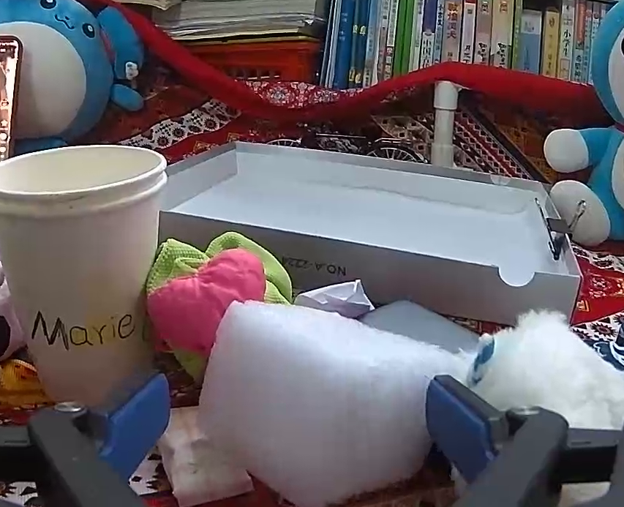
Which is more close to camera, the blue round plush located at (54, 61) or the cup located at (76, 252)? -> the cup
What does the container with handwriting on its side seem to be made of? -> It seems to be made of paper.
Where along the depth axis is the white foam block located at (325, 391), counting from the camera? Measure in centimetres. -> Approximately 14.7 cm.
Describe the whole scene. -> A white cup marked "Marie", a pink and green fabric item, a soft white block and a fluffy white object sit close to the gripper on a red patterned cloth. Behind them is an open, shallow grey-white box with a clip on its edge. Blue plush toys are at both sides, and a row of books stands in the background.
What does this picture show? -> It shows a gripper's view of a cluttered patterned cloth with a cup, soft white items, an open box and plush toys, with books behind.
